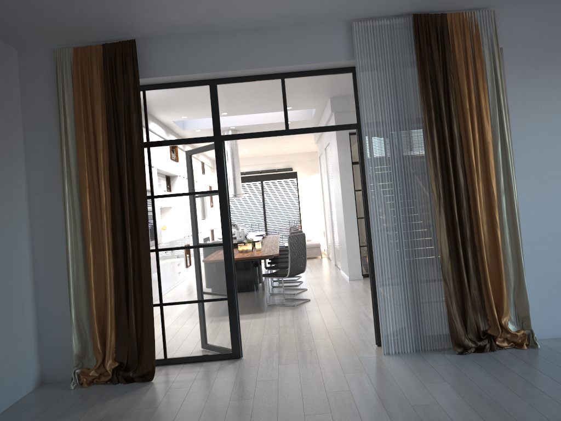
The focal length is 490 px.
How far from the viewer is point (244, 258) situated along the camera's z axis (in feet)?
21.4

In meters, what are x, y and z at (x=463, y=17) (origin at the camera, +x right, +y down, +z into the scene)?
(1.68, -1.65, 4.45)

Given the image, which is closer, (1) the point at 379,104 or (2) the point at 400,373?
(2) the point at 400,373

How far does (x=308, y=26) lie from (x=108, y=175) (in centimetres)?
229

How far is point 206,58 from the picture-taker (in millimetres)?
4503

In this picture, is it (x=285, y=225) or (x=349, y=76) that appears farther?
(x=285, y=225)

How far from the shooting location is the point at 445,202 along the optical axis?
4339 millimetres

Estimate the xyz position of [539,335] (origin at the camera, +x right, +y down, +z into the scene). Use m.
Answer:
(2.36, 1.25, 4.43)

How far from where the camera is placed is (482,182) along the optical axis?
173 inches

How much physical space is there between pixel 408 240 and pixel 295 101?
1.70m

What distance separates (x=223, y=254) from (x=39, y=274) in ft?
5.54

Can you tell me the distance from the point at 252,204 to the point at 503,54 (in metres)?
13.6

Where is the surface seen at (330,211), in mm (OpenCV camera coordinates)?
(1155, 324, 11186)

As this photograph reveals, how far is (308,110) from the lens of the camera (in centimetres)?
471

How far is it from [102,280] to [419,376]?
2819 millimetres

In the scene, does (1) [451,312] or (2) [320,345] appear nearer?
(1) [451,312]

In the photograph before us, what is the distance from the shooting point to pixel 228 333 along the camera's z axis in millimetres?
4655

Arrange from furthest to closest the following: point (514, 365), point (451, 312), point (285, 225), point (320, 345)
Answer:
1. point (285, 225)
2. point (320, 345)
3. point (451, 312)
4. point (514, 365)

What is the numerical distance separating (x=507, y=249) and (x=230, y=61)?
120 inches

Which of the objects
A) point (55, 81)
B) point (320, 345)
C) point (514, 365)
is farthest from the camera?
point (320, 345)

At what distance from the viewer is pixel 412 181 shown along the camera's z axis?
4412mm

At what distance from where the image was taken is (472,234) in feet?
14.3

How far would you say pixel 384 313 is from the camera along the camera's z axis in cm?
439
